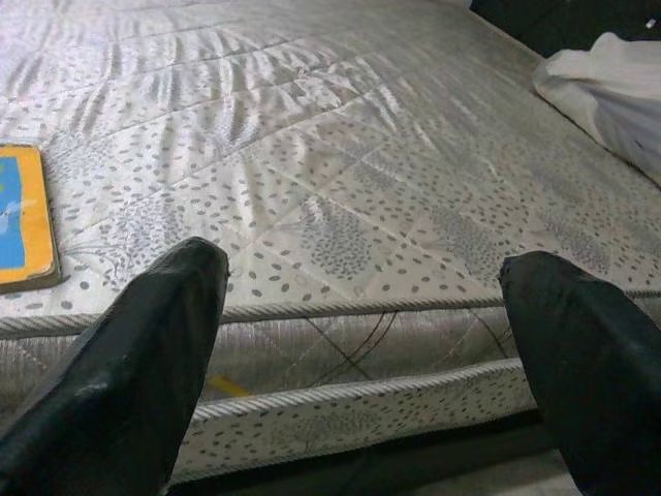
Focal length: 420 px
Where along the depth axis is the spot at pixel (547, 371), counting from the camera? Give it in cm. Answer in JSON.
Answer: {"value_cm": 8.2}
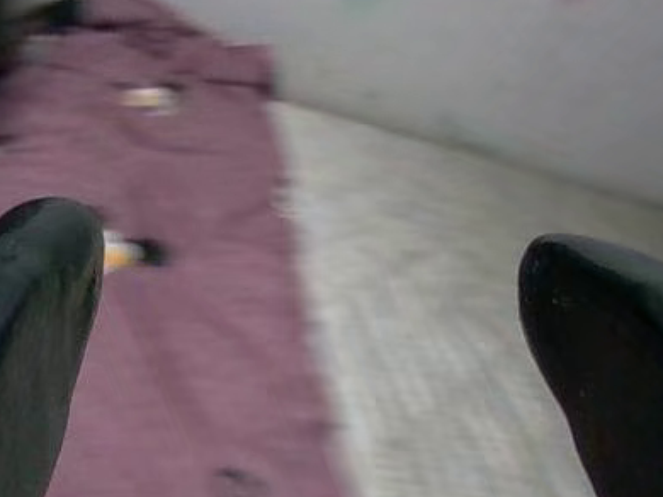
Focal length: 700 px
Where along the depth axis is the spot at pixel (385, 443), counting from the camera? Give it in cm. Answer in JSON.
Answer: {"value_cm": 70.0}
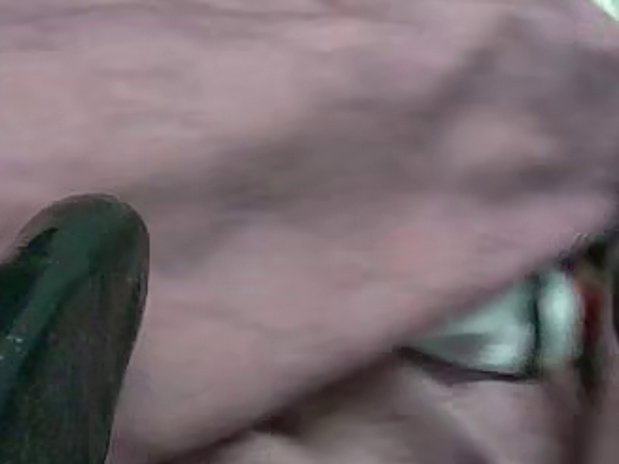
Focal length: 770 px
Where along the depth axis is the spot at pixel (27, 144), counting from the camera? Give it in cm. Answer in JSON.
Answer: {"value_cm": 11.3}
